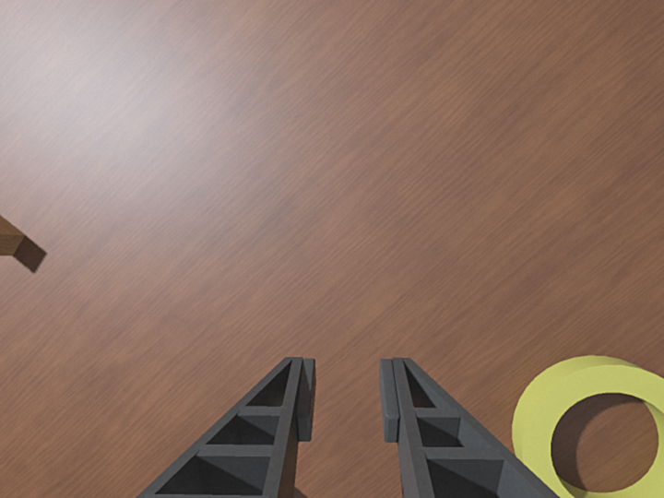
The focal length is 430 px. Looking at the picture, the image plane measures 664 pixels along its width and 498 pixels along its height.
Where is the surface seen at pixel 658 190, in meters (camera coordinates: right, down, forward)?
(0.217, -0.039, 0.287)

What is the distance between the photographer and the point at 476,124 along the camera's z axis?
30.4 centimetres

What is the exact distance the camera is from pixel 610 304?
0.29m

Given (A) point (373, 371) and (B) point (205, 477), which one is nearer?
(B) point (205, 477)

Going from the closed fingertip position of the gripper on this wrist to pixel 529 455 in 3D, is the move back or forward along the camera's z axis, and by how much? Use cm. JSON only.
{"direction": "forward", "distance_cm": 19.0}

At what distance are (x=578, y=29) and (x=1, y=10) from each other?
451 mm

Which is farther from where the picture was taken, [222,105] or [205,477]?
[222,105]

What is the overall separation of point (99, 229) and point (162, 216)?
5.6cm

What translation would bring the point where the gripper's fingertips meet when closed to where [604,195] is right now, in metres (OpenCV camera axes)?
(0.181, -0.060, 0.206)

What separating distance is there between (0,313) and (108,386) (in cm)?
11.4

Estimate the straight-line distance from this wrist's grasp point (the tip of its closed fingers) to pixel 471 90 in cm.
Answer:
27.5

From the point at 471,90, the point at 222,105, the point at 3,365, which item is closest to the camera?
the point at 471,90

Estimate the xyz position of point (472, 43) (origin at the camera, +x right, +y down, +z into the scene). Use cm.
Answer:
(9.9, -14.5, 30.4)

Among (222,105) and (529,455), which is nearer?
(529,455)

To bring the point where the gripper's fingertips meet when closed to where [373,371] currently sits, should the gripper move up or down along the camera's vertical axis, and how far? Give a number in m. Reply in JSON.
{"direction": "down", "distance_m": 0.065}

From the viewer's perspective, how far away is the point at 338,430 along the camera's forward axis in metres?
0.32

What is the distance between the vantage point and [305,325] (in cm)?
32.2

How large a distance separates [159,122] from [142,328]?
0.535ft

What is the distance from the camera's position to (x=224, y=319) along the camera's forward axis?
0.33 m

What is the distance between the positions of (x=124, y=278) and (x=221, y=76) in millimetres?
177

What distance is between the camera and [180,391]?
33.6 cm

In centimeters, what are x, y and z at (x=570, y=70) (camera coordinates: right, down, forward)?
(16.3, -12.2, 29.5)

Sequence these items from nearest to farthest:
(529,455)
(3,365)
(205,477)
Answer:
(205,477) → (529,455) → (3,365)

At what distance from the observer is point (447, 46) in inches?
12.08

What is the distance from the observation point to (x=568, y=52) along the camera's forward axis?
0.29 m

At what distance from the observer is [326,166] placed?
1.048 ft

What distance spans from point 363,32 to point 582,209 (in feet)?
0.65
